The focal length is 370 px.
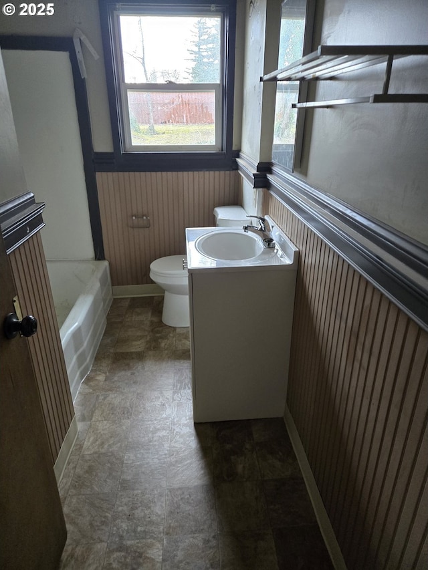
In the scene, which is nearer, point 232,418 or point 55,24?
point 232,418

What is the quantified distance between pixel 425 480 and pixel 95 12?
3.10 metres

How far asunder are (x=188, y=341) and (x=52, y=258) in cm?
141

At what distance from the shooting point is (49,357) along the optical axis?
1576mm

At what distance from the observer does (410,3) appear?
32.5 inches

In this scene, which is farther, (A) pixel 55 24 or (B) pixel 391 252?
(A) pixel 55 24

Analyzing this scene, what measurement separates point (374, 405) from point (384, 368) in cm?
13

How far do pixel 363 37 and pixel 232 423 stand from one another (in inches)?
67.6

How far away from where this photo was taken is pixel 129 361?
243cm

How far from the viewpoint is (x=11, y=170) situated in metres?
1.27

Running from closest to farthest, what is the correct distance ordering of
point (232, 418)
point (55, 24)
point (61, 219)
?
point (232, 418), point (55, 24), point (61, 219)

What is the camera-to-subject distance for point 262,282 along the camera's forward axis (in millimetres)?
1717

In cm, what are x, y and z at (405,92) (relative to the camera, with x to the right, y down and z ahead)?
(44, -44, 86)

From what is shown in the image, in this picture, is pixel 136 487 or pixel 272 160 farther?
pixel 272 160

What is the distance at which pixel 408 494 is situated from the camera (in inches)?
34.6

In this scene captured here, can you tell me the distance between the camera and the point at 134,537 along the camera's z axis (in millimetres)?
1404

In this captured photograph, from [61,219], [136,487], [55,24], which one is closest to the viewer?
[136,487]

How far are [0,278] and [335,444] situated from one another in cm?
119

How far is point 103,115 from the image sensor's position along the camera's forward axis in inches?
109

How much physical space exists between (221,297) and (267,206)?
2.59 feet

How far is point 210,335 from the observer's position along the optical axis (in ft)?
5.89

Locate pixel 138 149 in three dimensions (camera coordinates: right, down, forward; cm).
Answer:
(-59, -107, 294)

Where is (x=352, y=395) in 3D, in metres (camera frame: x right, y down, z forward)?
(0.43, 0.35, 1.17)
